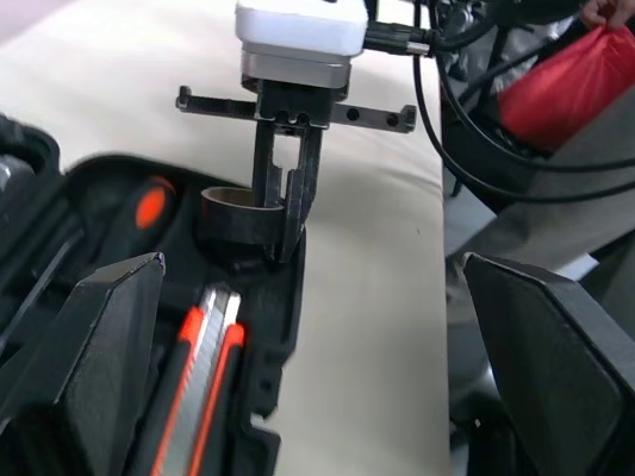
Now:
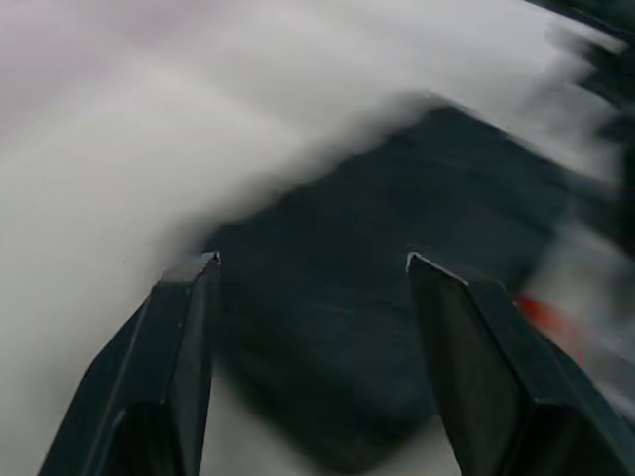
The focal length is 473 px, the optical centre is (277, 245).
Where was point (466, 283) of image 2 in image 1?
on the gripper
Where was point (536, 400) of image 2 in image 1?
on the gripper
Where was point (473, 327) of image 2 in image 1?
on the gripper
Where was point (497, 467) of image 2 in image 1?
on the gripper
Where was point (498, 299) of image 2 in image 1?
on the gripper
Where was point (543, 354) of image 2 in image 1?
on the gripper
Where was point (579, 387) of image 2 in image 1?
on the gripper
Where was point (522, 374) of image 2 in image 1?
on the gripper
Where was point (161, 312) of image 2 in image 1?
on the gripper
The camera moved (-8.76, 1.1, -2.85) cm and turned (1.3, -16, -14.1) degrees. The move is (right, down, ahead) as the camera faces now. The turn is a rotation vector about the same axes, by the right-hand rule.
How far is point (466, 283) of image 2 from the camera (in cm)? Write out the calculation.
Match in image 1: it moves with the camera, so can't triangulate
Depth: about 8.0 cm
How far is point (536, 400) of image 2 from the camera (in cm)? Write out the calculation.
Match in image 1: it moves with the camera, so can't triangulate
Depth: about 6.0 cm
